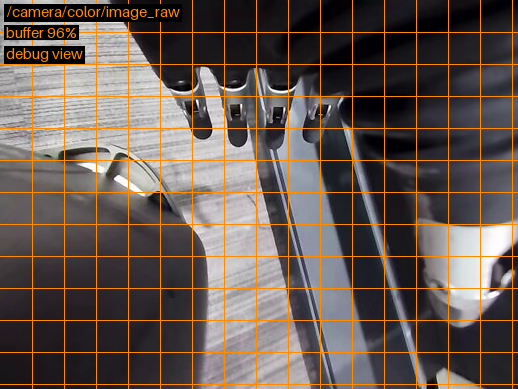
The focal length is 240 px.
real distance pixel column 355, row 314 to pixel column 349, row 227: 0.18 meters
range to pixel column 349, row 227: 0.53 meters
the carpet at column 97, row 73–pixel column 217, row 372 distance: 0.69 meters
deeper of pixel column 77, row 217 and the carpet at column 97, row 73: the carpet at column 97, row 73
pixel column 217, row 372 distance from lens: 0.55 meters
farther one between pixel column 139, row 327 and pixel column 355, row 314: pixel column 355, row 314
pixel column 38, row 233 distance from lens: 0.09 meters
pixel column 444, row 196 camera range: 0.07 meters
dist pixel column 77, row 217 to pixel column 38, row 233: 0.02 meters
